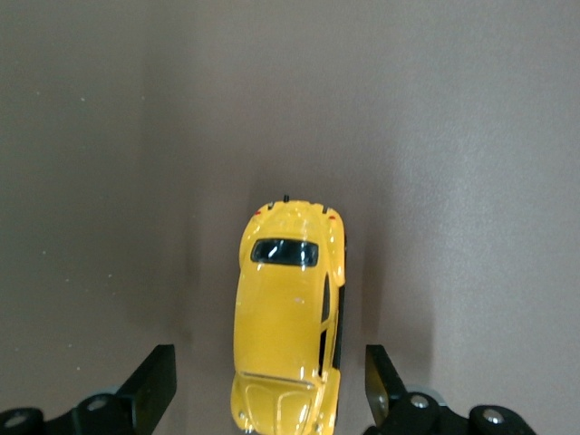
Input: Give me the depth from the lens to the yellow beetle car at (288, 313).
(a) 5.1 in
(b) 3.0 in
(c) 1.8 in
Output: (a) 5.1 in
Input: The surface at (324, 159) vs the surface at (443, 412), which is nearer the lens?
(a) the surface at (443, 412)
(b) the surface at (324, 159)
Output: (a) the surface at (443, 412)
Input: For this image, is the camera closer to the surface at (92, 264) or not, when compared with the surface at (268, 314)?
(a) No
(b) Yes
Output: (a) No
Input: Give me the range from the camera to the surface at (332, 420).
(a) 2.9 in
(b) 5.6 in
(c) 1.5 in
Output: (b) 5.6 in
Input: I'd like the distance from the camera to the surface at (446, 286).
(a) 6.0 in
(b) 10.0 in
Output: (a) 6.0 in
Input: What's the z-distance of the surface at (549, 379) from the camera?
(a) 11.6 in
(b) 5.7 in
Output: (b) 5.7 in
